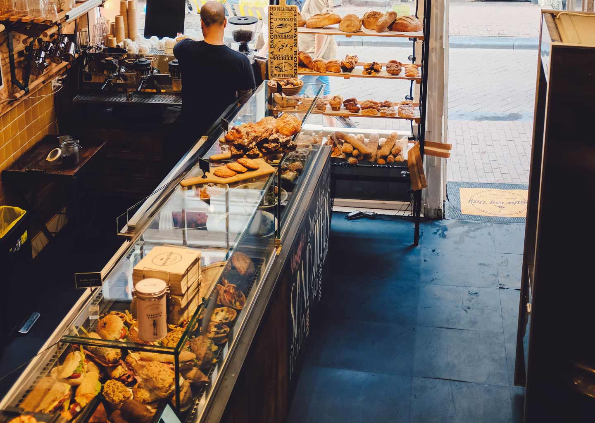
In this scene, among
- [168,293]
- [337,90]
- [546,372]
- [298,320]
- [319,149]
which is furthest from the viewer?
[337,90]

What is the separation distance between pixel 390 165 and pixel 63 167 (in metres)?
2.57

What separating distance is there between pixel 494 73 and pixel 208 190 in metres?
8.41

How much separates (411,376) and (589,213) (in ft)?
5.70

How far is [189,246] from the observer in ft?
7.88

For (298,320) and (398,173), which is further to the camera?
(398,173)

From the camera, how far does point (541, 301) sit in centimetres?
259

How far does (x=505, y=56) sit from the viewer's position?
36.4ft

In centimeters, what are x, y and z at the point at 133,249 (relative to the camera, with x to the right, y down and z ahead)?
(-60, 14, 238)

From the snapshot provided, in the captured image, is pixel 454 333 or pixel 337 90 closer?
pixel 454 333

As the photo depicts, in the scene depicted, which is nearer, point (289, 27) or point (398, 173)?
point (289, 27)

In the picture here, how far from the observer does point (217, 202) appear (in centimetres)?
270

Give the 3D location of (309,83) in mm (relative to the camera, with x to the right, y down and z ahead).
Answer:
(81, -878, 4449)

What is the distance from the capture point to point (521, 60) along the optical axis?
10.9 meters

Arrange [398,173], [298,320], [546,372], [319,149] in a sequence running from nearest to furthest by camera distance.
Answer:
1. [546,372]
2. [298,320]
3. [319,149]
4. [398,173]

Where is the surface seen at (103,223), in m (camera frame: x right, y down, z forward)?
(-1.70, 0.10, 5.69)

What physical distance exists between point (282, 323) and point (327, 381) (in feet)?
2.80

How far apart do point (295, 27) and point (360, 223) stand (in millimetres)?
1807

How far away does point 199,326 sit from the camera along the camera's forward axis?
6.71ft

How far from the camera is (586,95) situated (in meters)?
2.30

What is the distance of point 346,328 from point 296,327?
89cm

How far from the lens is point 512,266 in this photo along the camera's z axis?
4.99m

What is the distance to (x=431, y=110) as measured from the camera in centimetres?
554
